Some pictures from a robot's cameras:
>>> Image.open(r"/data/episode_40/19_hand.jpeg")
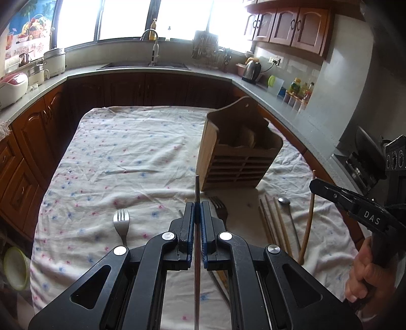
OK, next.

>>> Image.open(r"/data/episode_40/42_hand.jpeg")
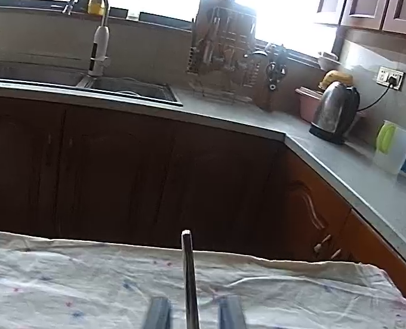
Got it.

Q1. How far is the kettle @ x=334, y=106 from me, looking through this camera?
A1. The depth at the kettle @ x=334, y=106 is 1289 millimeters.

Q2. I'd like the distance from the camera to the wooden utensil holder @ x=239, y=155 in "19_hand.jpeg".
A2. By my estimate, the wooden utensil holder @ x=239, y=155 in "19_hand.jpeg" is 264 millimeters from the camera.

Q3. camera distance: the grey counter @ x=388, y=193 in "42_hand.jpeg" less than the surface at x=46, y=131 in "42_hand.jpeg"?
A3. yes

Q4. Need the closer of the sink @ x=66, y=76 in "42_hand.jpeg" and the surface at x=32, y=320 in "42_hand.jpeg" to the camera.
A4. From the camera's viewpoint, the closer of the sink @ x=66, y=76 in "42_hand.jpeg" and the surface at x=32, y=320 in "42_hand.jpeg" is the surface at x=32, y=320 in "42_hand.jpeg".

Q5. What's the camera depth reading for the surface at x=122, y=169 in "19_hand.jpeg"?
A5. The estimated depth of the surface at x=122, y=169 in "19_hand.jpeg" from the camera is 315 millimeters.

